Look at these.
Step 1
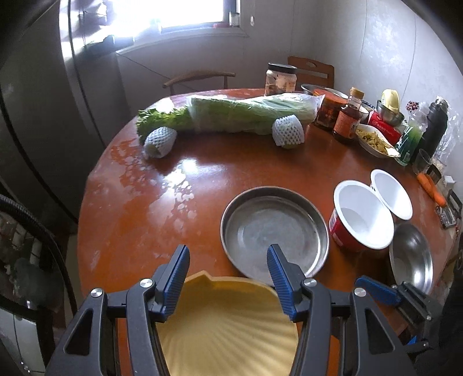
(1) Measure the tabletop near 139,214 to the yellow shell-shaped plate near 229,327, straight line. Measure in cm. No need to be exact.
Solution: 20 centimetres
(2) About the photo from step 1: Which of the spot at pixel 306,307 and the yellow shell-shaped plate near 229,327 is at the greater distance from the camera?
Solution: the yellow shell-shaped plate near 229,327
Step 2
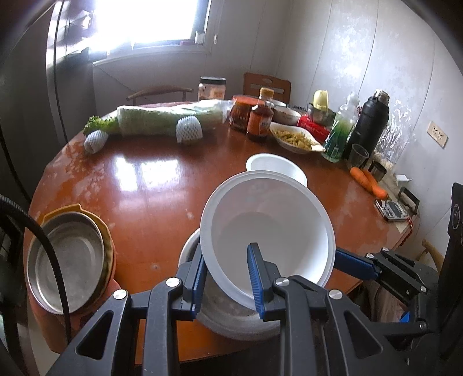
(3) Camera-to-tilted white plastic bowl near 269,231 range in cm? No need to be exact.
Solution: 16 centimetres
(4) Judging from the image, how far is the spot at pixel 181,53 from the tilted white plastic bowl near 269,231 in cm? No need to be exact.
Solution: 142 centimetres
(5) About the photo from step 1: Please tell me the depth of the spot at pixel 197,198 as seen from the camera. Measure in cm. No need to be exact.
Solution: 26 centimetres
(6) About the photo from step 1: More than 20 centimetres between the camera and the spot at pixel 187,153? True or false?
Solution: true
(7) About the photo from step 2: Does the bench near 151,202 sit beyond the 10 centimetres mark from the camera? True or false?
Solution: true
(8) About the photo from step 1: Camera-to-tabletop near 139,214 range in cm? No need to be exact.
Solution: 24 centimetres
